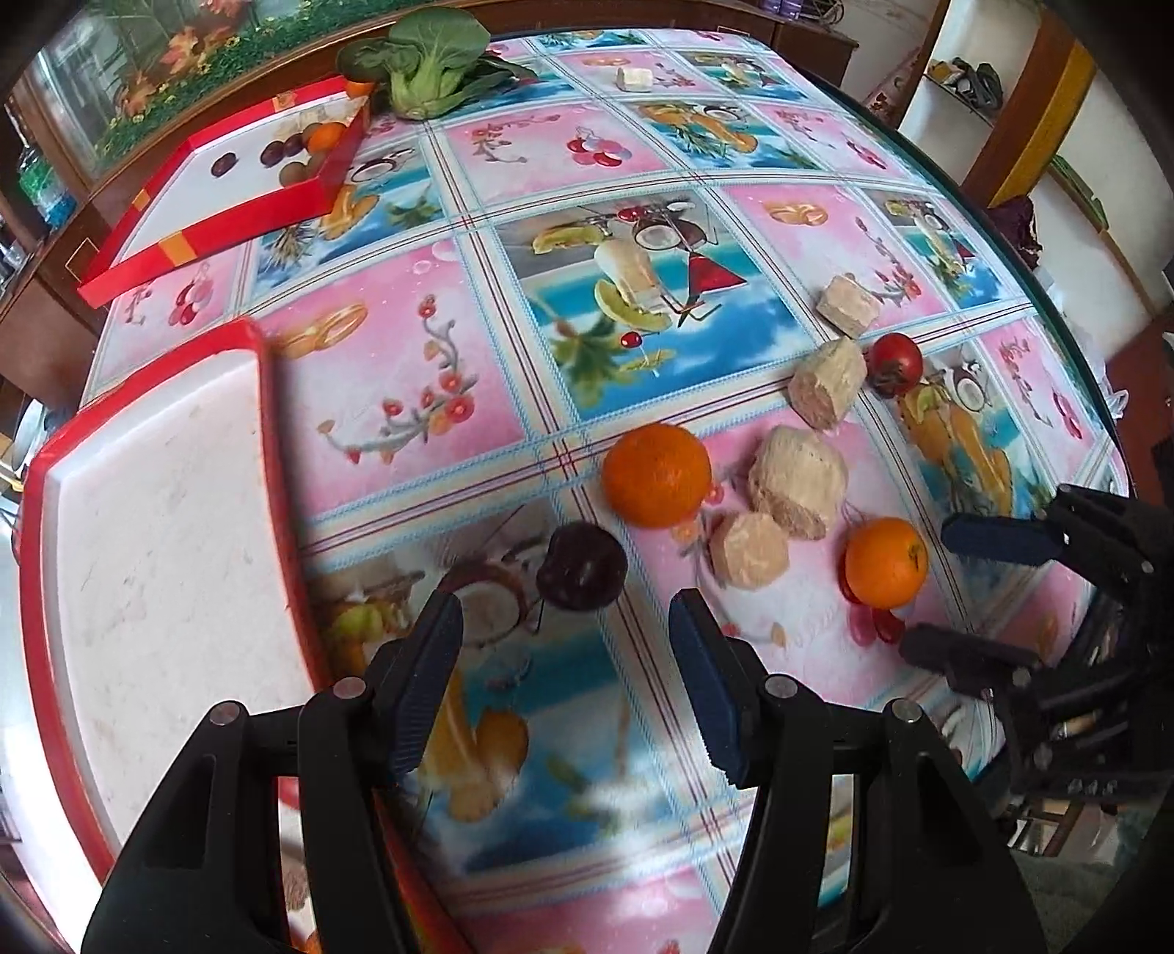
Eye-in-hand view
How is the beige sugarcane chunk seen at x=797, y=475 positioned relative to the camera? Give its x, y, z in mm, where the axes are x right, y down, z forward. (75, -2, 133)
